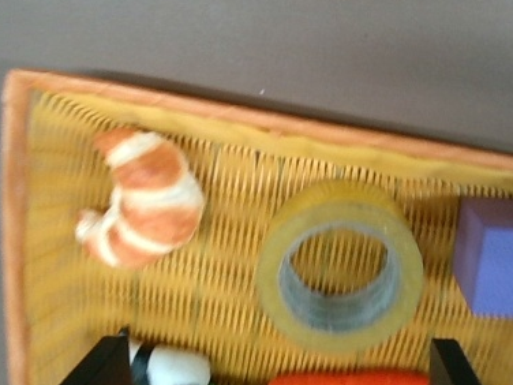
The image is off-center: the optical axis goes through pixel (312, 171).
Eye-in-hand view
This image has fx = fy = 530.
<question>Find the tape in the camera frame (x forward, y left, z up) and report its coordinates in inches.</question>
<answer>(14.7, -1.1, -4.2)</answer>
<question>State the position of the croissant relative to the fingertips of the gripper as x, y, z values in inches, with the camera axes being x forward, y left, z up.</question>
<answer>(6.8, 3.6, 1.3)</answer>
